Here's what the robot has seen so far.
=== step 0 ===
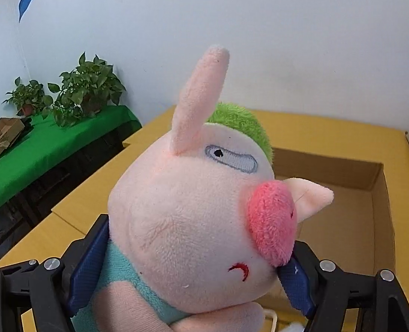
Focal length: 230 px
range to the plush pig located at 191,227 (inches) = 2.9
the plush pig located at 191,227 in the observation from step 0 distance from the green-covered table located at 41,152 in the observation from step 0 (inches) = 44.0
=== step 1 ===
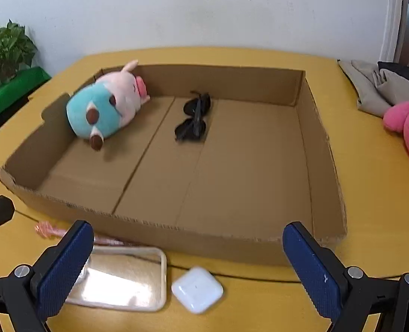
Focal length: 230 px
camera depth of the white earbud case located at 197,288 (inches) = 8.2
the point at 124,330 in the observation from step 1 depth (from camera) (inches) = 7.4
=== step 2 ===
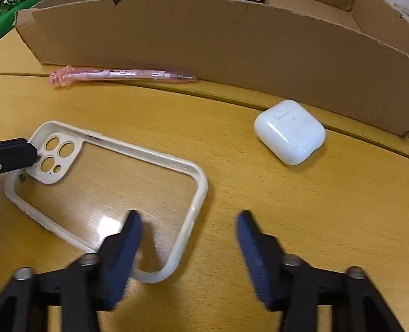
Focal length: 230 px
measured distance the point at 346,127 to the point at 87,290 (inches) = 8.0
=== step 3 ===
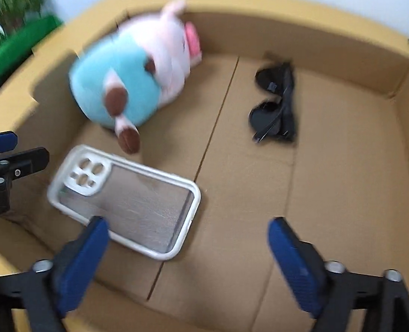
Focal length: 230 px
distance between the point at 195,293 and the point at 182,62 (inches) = 9.9
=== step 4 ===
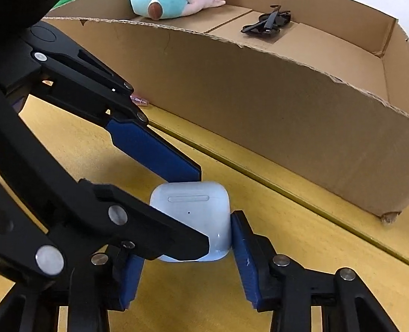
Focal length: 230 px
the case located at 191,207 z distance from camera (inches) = 4.6
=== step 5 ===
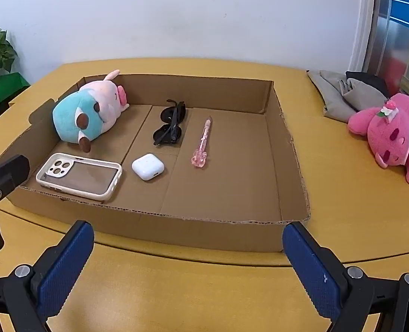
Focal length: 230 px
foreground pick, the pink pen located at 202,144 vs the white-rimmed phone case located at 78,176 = white-rimmed phone case
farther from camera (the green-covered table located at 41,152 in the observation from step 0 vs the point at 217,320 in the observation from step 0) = green-covered table located at 41,152 in the observation from step 0
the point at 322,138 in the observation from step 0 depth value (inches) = 27.0
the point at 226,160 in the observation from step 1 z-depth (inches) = 13.9
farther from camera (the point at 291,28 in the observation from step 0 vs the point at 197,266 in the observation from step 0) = point at 291,28 in the observation from step 0
